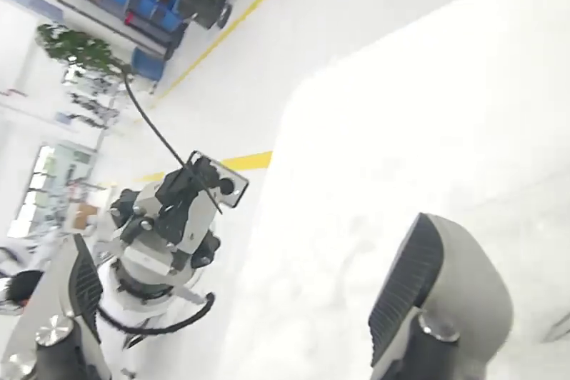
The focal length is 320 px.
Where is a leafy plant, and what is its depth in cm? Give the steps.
Position in the image: (81, 51)
Opposite edges: (74, 66), (85, 32)
Apparent size = sqrt((85 - 74)^2 + (66 - 32)^2) = 36 px
Actual size: about 56.5 cm
Distance = focal length * actual size / apparent size = 320 * 56.5 / 36 = 502.2 cm
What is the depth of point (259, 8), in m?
2.674
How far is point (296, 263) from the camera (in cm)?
41.3
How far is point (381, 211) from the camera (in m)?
0.328
